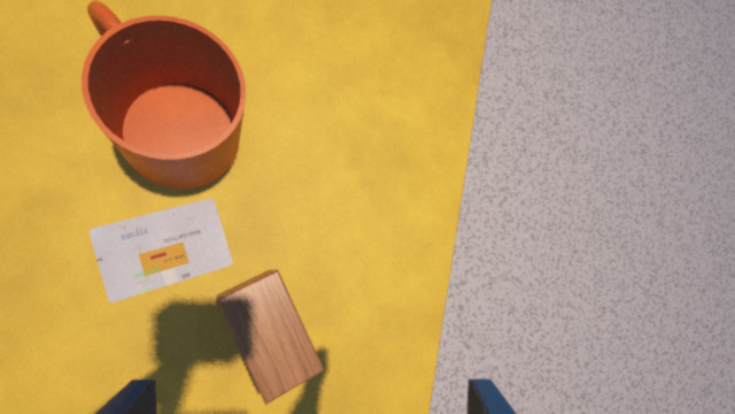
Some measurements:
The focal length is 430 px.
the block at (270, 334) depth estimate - 27.8 centimeters
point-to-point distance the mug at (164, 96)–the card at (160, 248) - 11.6 centimeters
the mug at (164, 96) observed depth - 32.9 centimeters
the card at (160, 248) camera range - 31.6 centimeters
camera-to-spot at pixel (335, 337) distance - 34.9 centimeters
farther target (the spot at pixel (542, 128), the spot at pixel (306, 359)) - the spot at pixel (542, 128)
